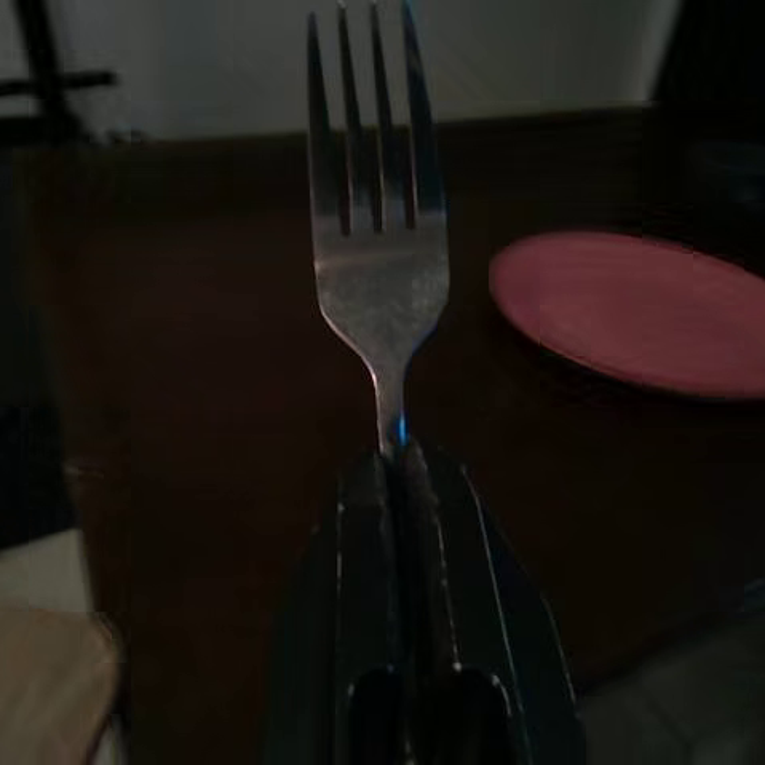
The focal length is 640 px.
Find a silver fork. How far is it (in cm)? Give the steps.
Pixel: (376, 206)
Endpoints: (314, 233), (444, 226)
Size in the image = sqrt((444 - 314)**2 + (233 - 226)**2) = 130 px
Physical size ~ 2.5 cm
Distance from the camera = focal length * physical size / size in the image = 640 * 2.5 / 130 = 12.3 cm
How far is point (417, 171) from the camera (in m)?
0.124
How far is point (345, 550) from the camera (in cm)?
7.8
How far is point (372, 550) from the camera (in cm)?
7.7
